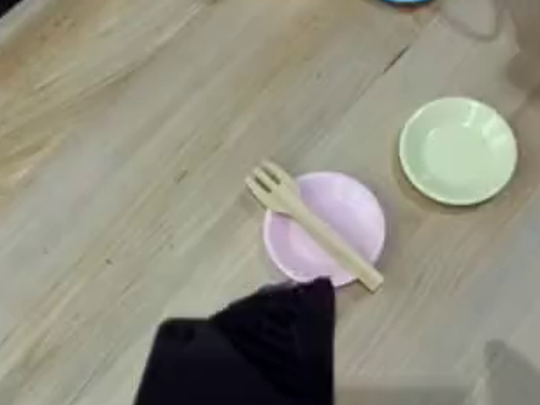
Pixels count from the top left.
**distance from camera to pixel (118, 279) (millimetres)? A rough figure will do. Say it as you would aloud.**
four hundred twenty-three millimetres

**How far back from the lens is pixel (14, 395) (millimetres)? A rough figure will do. Say it as you would aloud.**
four hundred two millimetres

**Quick one: depth of pixel (227, 279) (millimetres)? A rough figure will do. Say it as you would aloud.**
four hundred seventeen millimetres

